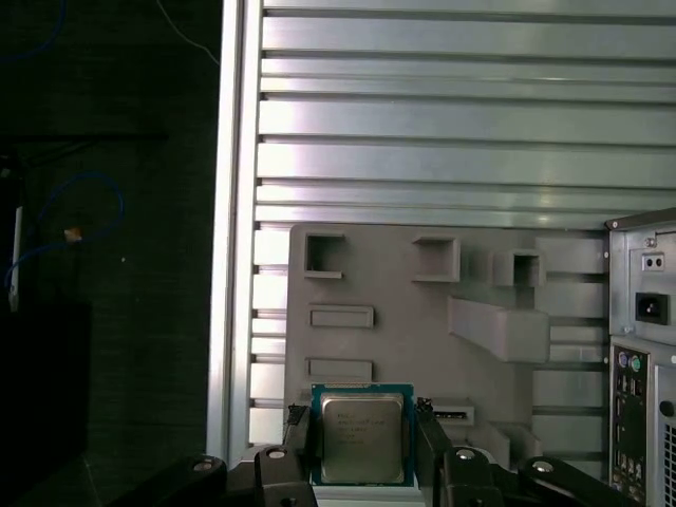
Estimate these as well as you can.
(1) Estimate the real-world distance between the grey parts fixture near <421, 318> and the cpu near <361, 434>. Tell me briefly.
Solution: The distance is about 0.230 metres.
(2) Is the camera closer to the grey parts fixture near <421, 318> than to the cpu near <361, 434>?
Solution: no
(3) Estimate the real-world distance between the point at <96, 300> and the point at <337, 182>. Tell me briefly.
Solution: My estimate is 1.124 metres.
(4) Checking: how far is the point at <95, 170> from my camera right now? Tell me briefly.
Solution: The point at <95, 170> sits about 1.247 metres away.
